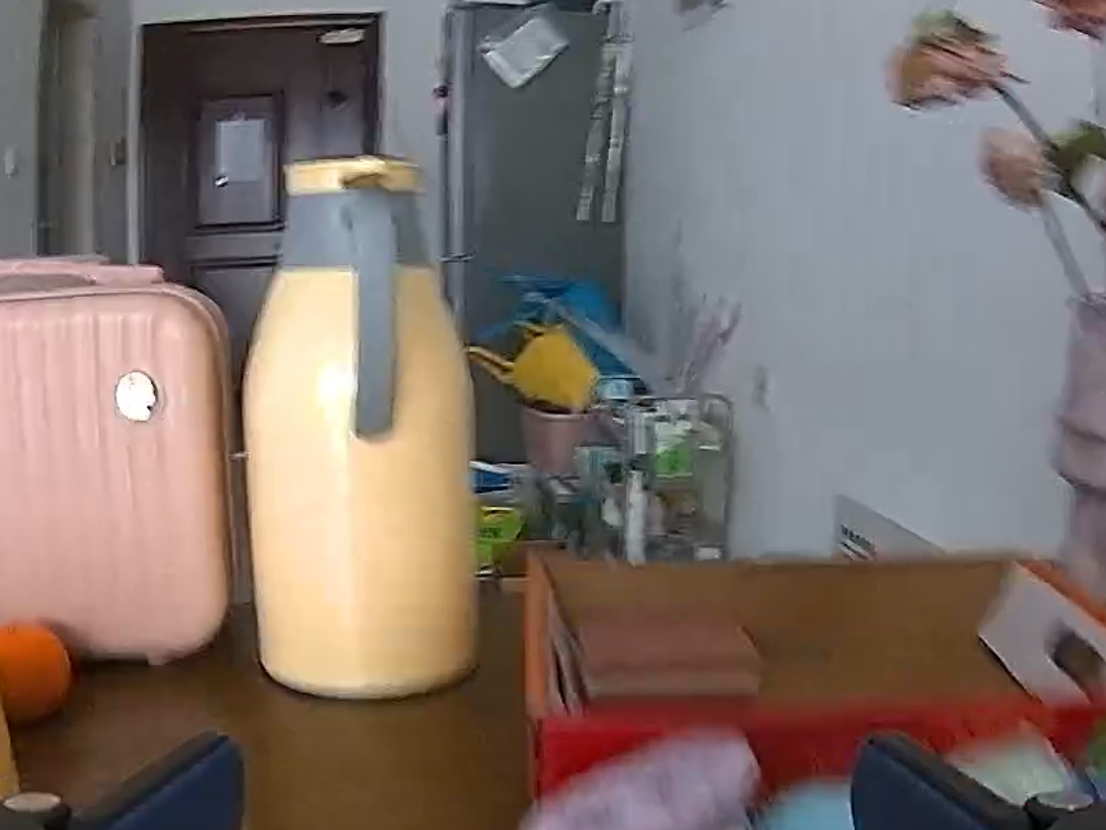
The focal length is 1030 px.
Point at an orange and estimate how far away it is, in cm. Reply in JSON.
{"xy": [25, 667], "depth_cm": 52.2}
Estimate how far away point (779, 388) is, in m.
2.031
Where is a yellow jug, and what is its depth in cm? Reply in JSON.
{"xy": [360, 451], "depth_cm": 55.7}
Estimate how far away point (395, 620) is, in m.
0.584
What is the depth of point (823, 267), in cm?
178.9
